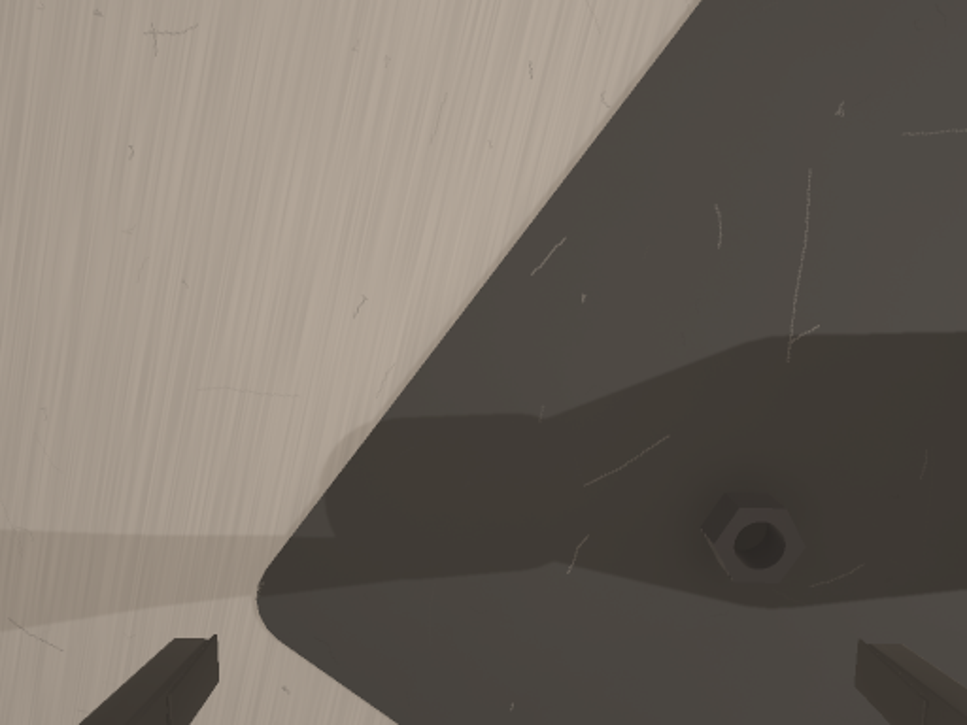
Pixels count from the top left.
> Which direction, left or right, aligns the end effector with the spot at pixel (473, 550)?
left
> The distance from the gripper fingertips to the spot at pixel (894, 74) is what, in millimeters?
150
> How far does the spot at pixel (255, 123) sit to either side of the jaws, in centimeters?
6 to the left
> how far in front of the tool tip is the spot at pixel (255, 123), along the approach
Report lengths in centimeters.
5
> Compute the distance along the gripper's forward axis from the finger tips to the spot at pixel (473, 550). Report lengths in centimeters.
5
